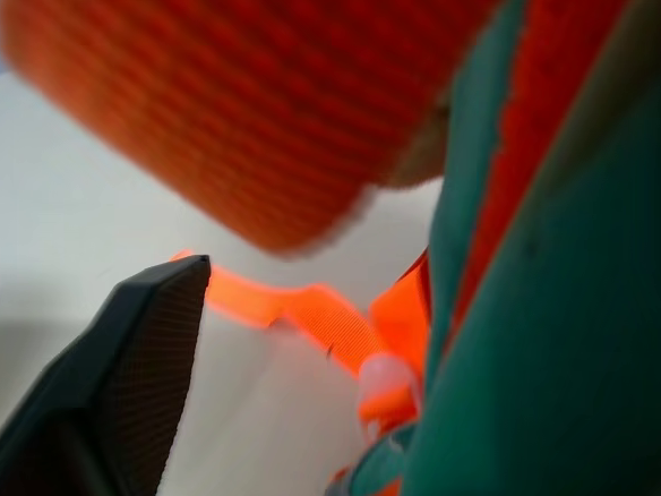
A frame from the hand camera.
[request] In this photo, does the point at <394, 102> lie less than 10 centimeters from the point the shot was taken from? Reply YES or NO.
[reply] YES
[request] Of the point at <368, 331> and the point at <106, 340>, which sits deeper in the scene?
[reply] the point at <368, 331>
[request] Find the depth of the point at <105, 61>.
[reply] 5.8 centimeters
[request] How far is the point at <74, 33> from where the picture was taken?
[reply] 5.7 centimeters
[request] What's the distance between the point at <105, 61> and the point at <106, 340>?
[reply] 3.8 centimeters
